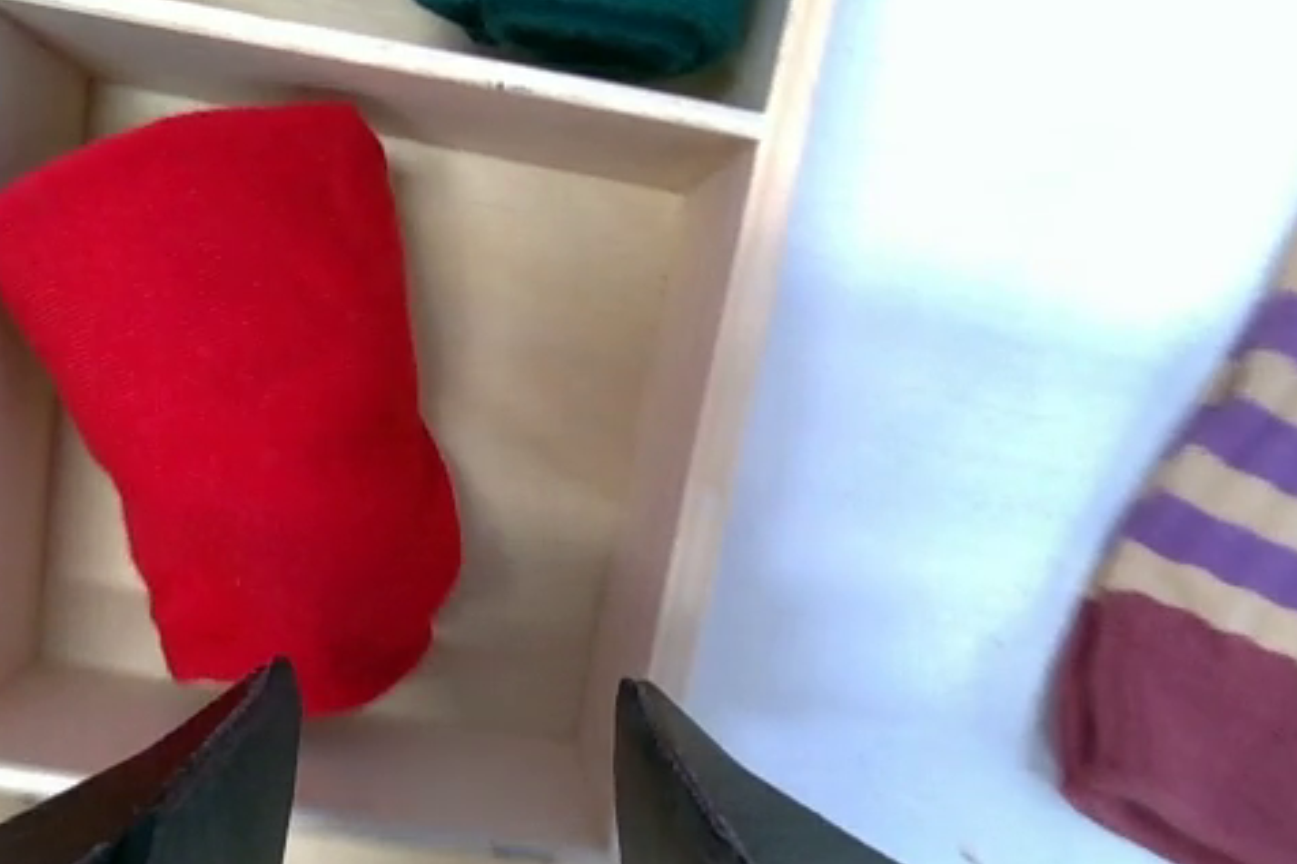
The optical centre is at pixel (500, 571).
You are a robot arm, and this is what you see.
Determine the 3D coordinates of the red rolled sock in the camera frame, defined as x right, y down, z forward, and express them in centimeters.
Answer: (-3.9, -2.5, 15.8)
